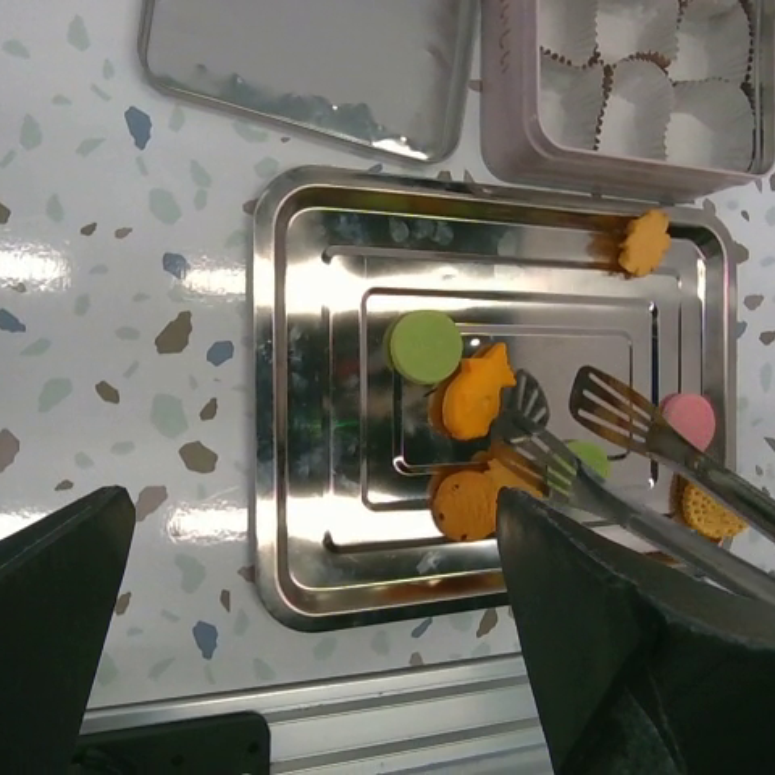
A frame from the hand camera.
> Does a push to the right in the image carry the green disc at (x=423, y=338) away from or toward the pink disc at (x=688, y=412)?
Toward.
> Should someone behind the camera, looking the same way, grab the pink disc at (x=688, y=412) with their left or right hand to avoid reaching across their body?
Right.
